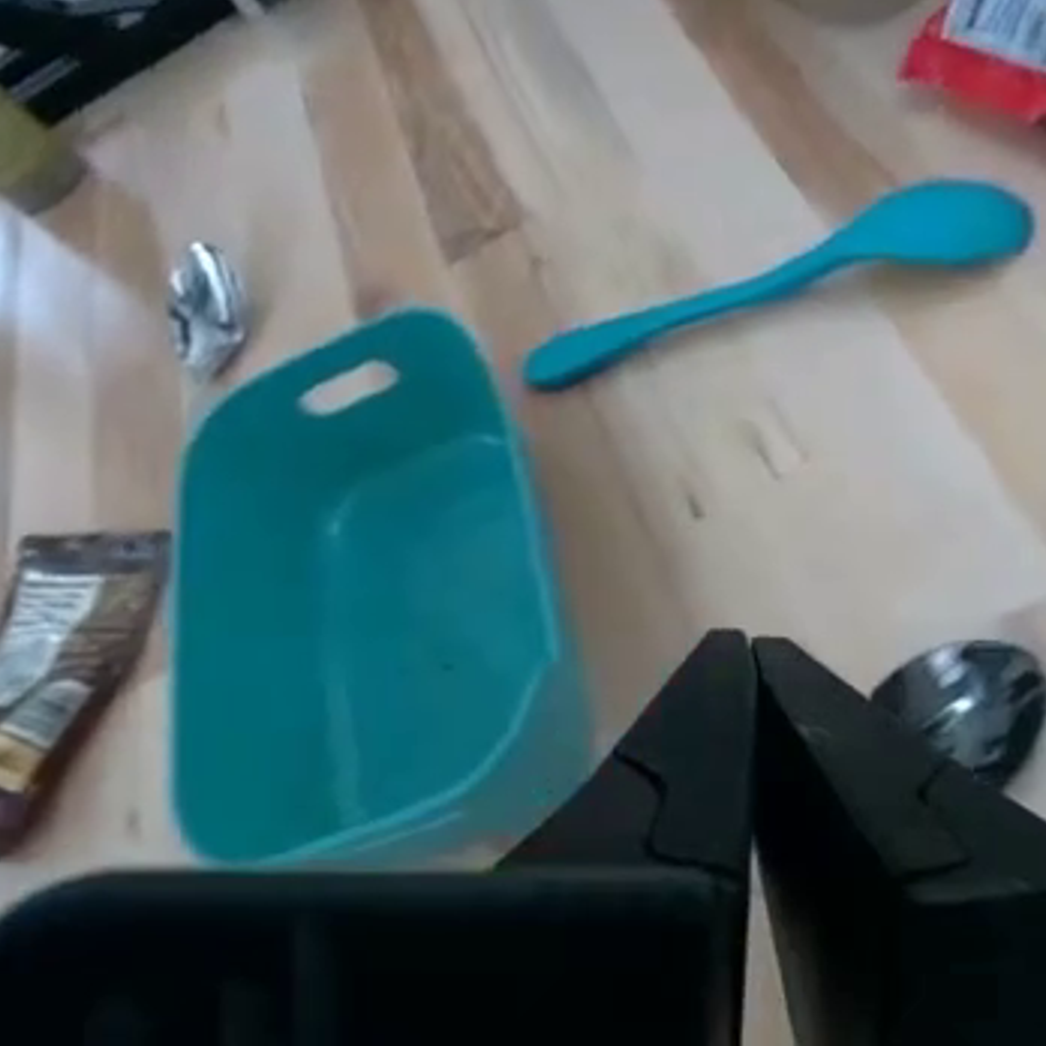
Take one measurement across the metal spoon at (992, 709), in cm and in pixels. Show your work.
True size ≈ 3.4 cm
Edges: (920, 652), (1035, 744)
Size in the image = sqrt((1035 - 920)^2 + (744 - 652)^2) = 147 px
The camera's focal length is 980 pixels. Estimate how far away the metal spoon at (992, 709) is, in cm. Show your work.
Depth = focal length * true size / size in the image = 980 * 3.4 / 147 = 22.7 cm
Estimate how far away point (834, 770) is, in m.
0.071
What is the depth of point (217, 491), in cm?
30.7
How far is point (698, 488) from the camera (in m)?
0.307
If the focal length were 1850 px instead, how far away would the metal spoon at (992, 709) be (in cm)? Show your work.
Depth = focal length * true size / size in the image = 1850 * 3.4 / 147 = 42.8 cm
